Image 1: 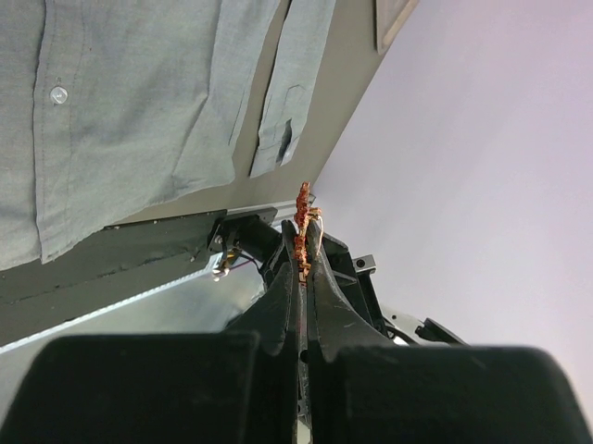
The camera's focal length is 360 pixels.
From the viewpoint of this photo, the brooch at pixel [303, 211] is 0.15 m away.
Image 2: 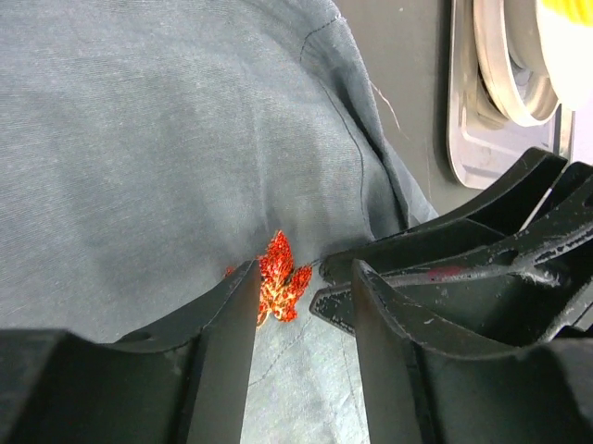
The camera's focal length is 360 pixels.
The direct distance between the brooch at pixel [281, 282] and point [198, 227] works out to 0.05 m.
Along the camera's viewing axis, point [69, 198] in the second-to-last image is 0.30 m out.
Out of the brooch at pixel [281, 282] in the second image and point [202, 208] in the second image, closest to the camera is point [202, 208] in the second image.
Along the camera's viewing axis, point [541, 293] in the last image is 0.13 m out.
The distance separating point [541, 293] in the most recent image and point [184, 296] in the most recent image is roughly 0.14 m.
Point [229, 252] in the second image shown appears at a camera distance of 0.15 m.
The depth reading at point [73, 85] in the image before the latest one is 0.25 m.
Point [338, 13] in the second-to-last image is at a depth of 0.51 m.
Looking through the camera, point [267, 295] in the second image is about 0.16 m away.
